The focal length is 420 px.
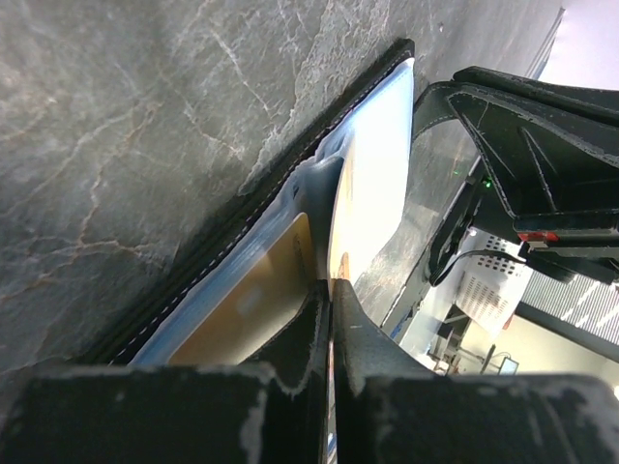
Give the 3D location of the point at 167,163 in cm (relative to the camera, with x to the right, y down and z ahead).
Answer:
(-2.8, -1.4, 8.6)

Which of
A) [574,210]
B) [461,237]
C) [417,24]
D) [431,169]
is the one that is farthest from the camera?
[461,237]

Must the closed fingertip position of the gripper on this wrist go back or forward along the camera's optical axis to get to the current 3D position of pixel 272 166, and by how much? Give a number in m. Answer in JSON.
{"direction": "back", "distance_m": 0.032}

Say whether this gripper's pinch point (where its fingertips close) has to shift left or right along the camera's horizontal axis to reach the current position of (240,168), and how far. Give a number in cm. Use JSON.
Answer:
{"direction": "left", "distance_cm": 2.5}

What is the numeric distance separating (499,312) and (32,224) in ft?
2.718

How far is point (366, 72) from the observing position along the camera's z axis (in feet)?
0.459

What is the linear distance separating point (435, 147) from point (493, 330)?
68.7cm

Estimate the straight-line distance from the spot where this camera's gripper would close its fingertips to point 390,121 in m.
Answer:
0.066

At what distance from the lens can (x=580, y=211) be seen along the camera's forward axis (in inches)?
7.52

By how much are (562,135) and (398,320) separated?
0.852ft

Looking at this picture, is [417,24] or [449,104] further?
[449,104]

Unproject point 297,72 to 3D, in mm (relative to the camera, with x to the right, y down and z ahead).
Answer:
(-3, -41, 108)

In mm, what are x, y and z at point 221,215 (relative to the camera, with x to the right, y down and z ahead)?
(-22, -4, 107)

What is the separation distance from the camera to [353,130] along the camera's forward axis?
0.140 meters

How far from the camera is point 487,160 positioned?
0.205 m

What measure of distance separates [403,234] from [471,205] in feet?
0.590

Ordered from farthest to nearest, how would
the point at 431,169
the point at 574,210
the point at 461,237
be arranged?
the point at 461,237, the point at 431,169, the point at 574,210

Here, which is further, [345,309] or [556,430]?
[345,309]

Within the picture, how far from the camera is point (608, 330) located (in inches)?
153.28

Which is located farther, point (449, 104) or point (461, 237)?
point (461, 237)

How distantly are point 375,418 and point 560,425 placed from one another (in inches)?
0.54

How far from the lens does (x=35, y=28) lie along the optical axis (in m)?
0.057

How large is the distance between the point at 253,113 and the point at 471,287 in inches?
30.84

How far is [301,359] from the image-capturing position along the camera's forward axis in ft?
0.259

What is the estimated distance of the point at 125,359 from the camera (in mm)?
92

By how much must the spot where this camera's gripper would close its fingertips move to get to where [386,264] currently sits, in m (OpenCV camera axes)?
(0.043, 0.002, 0.123)

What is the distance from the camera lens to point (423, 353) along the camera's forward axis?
754 millimetres
